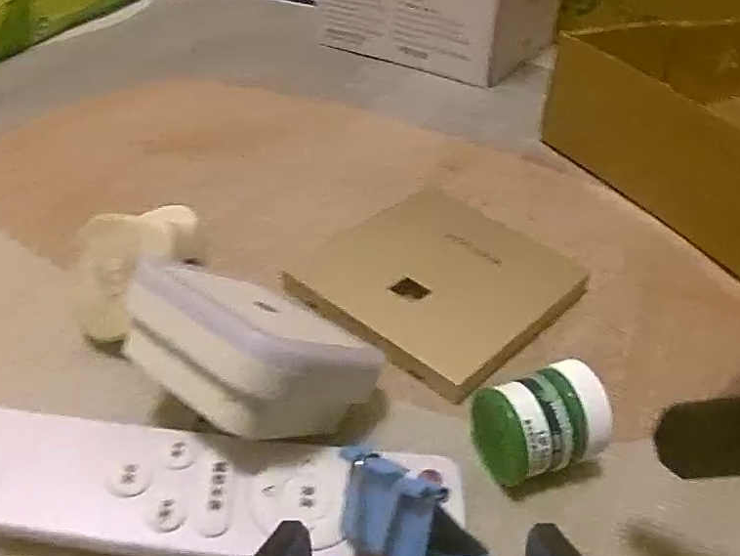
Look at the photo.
- Drawing a vertical divider line midway between the white remote and the blue binder clip, which side of it is the white remote on, right or left?
1: left
2: right
- 1
- Suppose the blue binder clip stays put and the white remote gets nudged away from it. Seen from the camera, does the white remote slide right or left?
1: right
2: left
- 2
- After a horizontal flip of the image, would the white night-light plug sit on the left side of the green-capped white jar?
1: no
2: yes
- 1
- Moving the green-capped white jar which way, left or right, would make it less off-centre in the picture?
1: right
2: left
- 2
- If this picture were projected onto a translucent screen, which side would the white night-light plug be on for someone watching from behind it: right or left?
1: left
2: right
- 2
